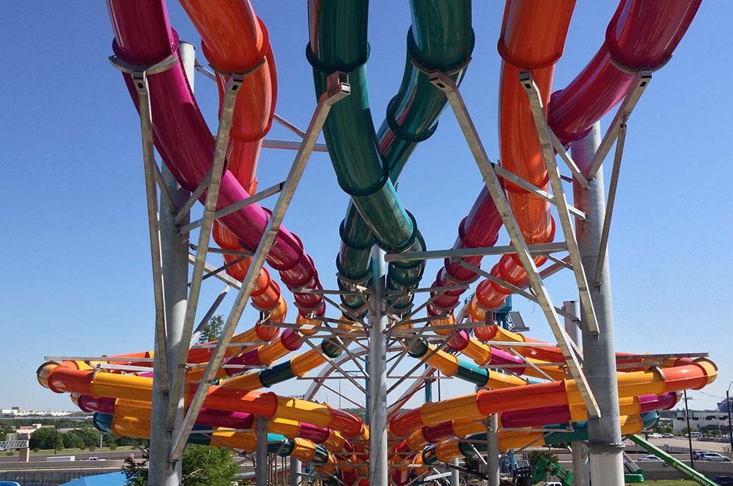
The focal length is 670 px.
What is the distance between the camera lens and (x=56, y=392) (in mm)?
13789

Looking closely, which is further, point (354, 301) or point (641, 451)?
point (641, 451)

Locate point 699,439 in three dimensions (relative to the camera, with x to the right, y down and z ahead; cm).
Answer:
(3916, 2308, 7831)

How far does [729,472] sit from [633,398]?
28.6 m

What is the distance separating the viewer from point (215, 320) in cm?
4788

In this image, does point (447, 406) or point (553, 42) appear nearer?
point (553, 42)

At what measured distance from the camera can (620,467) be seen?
7.45m

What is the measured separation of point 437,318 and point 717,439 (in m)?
76.1

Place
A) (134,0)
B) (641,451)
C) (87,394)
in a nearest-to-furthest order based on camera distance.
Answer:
(134,0), (87,394), (641,451)

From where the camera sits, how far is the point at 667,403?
43.5 ft

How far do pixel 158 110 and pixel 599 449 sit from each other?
19.4 ft

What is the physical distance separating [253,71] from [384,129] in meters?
2.60

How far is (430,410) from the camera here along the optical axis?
1461cm

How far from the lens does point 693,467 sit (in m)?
37.2

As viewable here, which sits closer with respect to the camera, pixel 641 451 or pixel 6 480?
pixel 6 480

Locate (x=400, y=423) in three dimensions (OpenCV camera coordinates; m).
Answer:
(0.85, 4.52, 16.64)

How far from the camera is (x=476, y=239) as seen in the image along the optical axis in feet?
31.2

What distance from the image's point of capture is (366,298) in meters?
13.1

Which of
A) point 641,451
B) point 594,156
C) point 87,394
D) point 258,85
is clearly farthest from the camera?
point 641,451

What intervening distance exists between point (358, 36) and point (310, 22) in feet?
1.31

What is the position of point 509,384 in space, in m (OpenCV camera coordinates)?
(3.63, 3.59, 16.94)

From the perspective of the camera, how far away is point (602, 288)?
7766 mm

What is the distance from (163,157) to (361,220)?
142 inches
